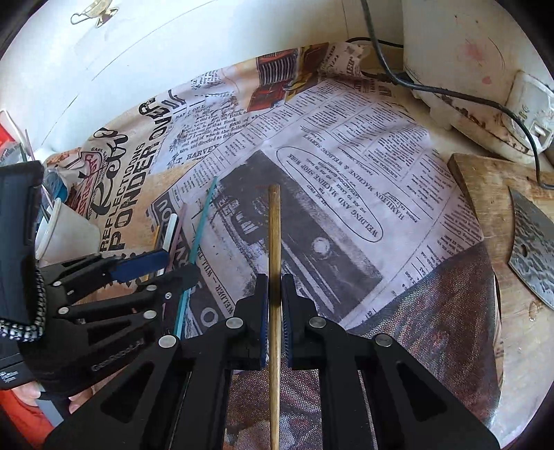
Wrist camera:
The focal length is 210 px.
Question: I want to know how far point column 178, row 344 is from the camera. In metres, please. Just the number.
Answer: 0.063

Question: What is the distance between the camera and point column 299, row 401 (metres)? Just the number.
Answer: 0.112

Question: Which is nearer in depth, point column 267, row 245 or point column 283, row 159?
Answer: point column 267, row 245

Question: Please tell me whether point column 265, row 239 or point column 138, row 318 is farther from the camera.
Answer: point column 265, row 239

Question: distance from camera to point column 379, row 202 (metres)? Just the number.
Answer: 0.158

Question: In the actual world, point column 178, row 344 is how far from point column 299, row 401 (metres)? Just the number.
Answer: 0.106

